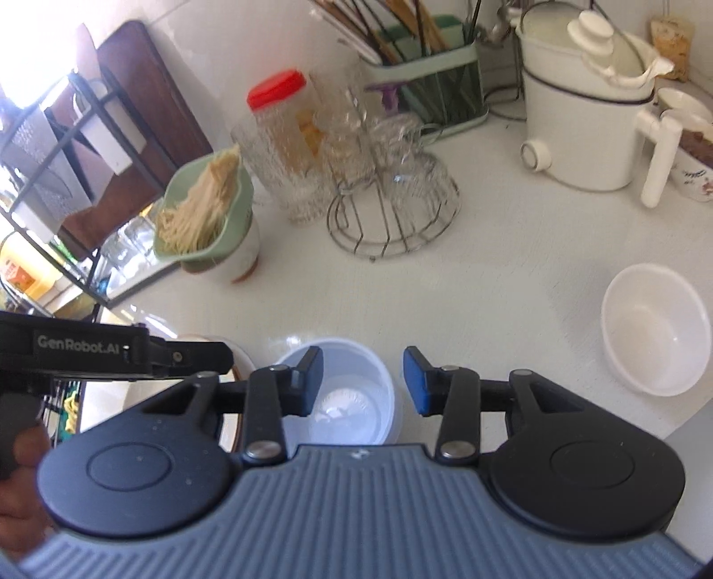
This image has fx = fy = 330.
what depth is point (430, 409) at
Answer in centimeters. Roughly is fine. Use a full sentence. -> In this image, the depth of point (430, 409) is roughly 9 centimeters.
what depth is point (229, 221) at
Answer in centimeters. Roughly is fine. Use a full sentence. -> In this image, the depth of point (229, 221) is roughly 32 centimeters.
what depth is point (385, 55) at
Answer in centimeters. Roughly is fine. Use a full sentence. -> In this image, the depth of point (385, 55) is roughly 36 centimeters.
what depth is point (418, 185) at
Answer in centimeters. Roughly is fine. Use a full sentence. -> In this image, the depth of point (418, 185) is roughly 30 centimeters.
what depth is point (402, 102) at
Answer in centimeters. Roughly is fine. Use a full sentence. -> In this image, the depth of point (402, 102) is roughly 42 centimeters.
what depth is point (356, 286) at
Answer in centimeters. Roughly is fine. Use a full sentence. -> In this image, the depth of point (356, 286) is roughly 35 centimeters.
